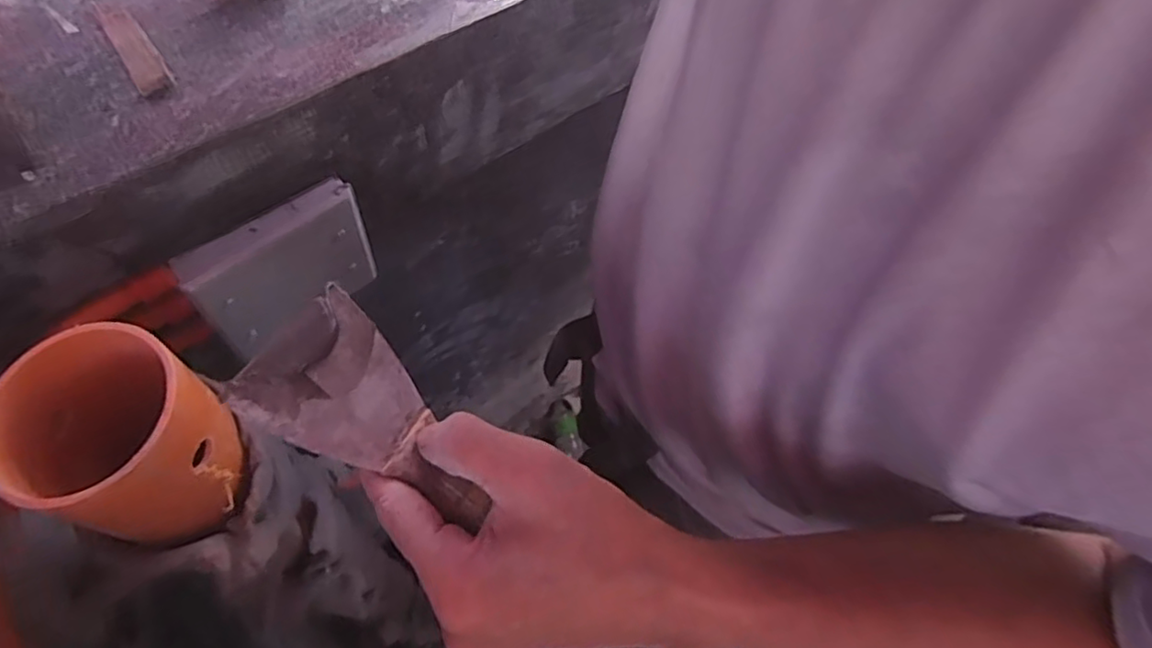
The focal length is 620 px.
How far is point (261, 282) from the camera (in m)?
0.413
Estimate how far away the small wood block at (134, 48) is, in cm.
36.9
